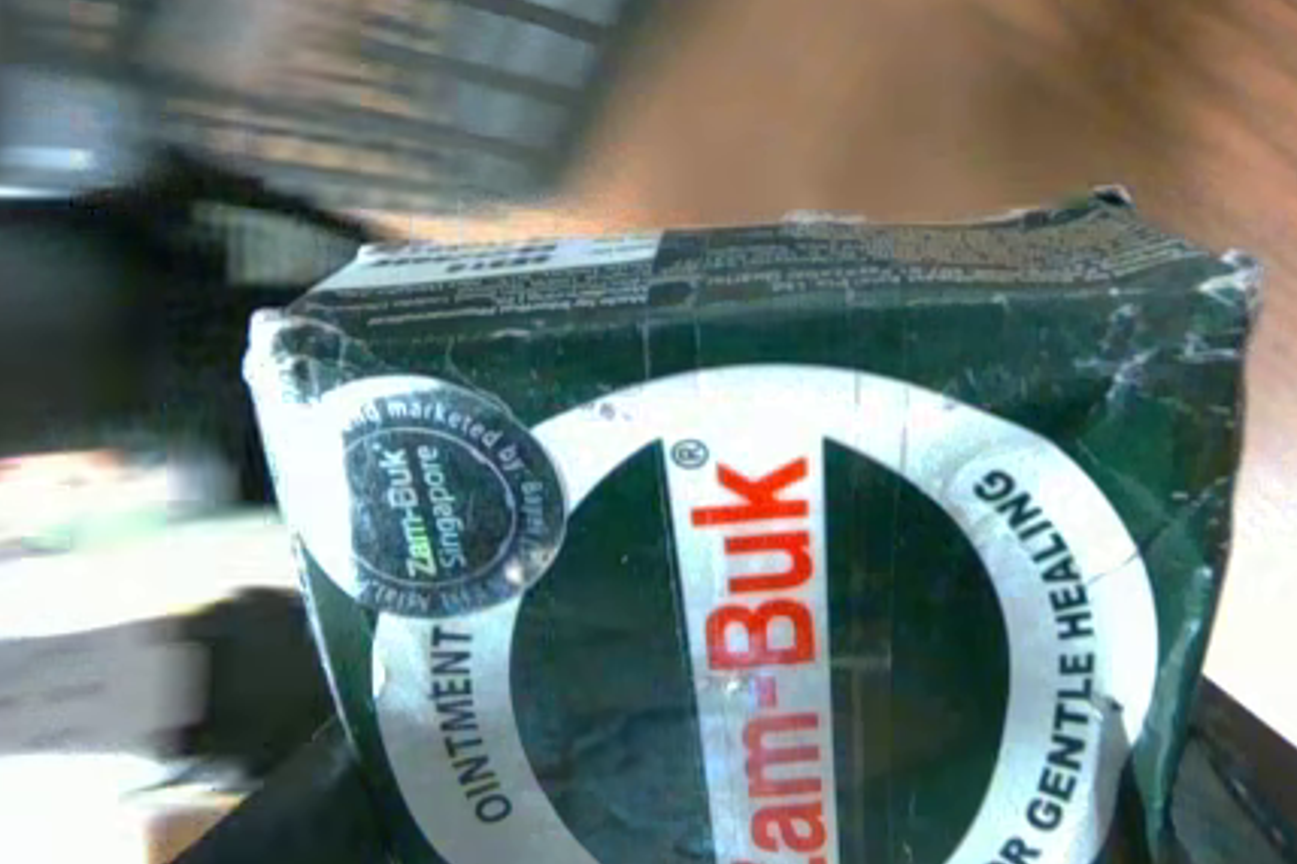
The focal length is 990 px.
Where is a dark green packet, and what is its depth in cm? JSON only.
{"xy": [759, 492], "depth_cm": 6.3}
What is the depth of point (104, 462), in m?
0.218
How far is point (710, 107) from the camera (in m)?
0.438
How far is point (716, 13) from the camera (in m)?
0.442
